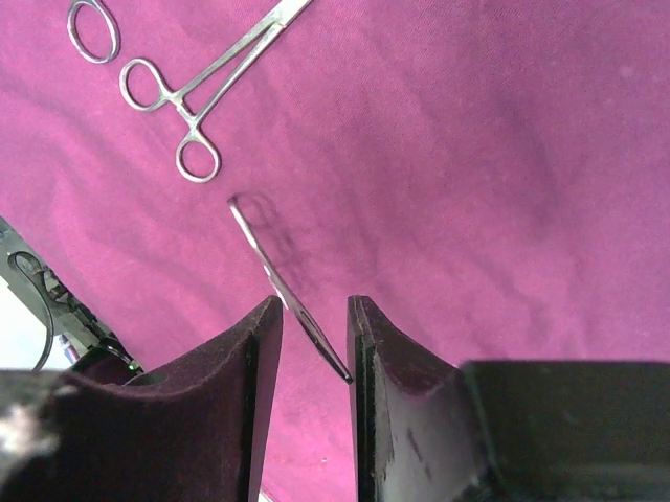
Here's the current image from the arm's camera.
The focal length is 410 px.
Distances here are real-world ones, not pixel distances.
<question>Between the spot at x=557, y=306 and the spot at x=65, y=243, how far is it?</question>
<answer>Approximately 327 millimeters.</answer>
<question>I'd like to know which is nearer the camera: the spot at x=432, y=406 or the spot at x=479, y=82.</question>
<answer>The spot at x=432, y=406, by the look of it.</answer>
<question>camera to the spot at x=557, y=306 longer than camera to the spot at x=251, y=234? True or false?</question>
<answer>False.</answer>
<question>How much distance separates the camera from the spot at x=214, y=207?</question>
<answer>Maybe 232 millimeters.</answer>
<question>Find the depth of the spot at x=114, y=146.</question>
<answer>236 millimeters from the camera.</answer>
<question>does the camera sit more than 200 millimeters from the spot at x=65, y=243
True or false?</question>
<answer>True.</answer>
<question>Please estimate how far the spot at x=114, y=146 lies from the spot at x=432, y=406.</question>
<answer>The distance is about 249 millimeters.</answer>
